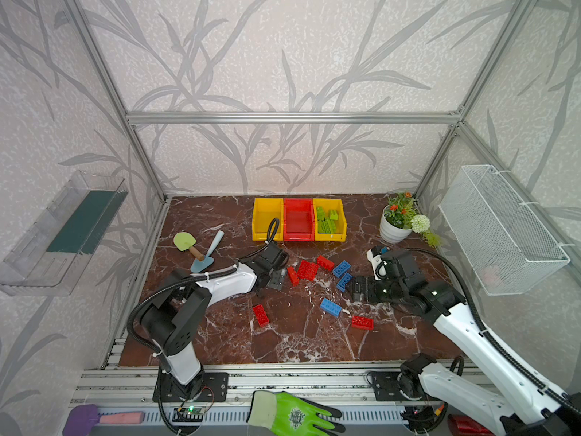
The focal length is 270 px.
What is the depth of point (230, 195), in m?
1.234
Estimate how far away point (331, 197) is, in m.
1.239
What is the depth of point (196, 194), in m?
1.260
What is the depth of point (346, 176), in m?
1.199
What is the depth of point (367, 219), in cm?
116.1
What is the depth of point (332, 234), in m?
1.046
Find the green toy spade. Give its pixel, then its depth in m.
(183, 240), 1.074 m
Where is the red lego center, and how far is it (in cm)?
(307, 270), 96.8 cm
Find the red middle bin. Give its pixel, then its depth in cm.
(299, 214), 119.4 cm
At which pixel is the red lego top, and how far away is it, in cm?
(323, 261), 98.6 cm
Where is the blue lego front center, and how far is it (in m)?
(330, 307), 0.886 m
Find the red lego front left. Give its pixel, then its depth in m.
(259, 311), 0.873 m
